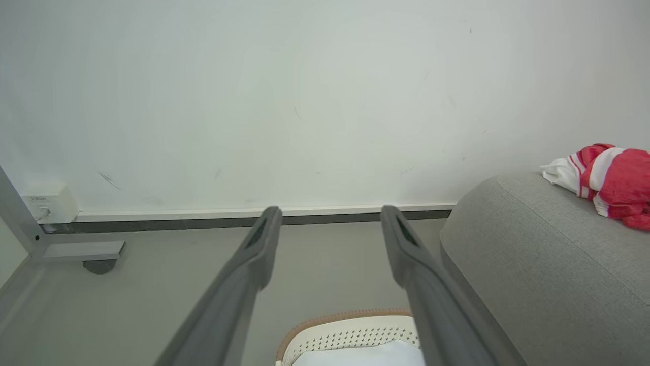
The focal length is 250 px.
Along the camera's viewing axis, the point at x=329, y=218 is 84.2 cm out.
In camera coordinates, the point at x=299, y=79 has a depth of 57.6 cm.
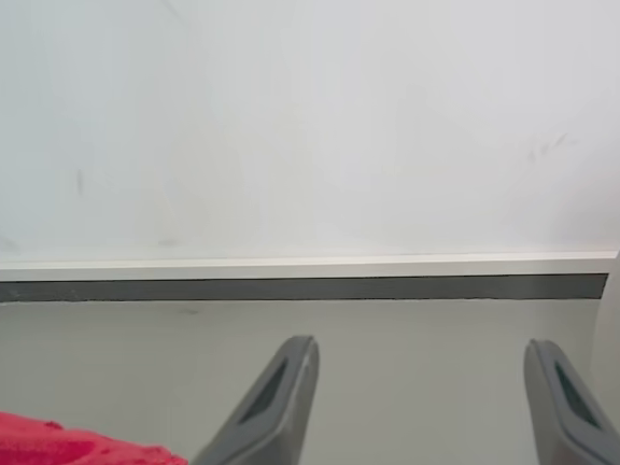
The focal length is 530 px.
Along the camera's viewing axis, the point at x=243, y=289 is 77.5 cm out.
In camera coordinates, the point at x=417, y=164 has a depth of 59.6 cm.
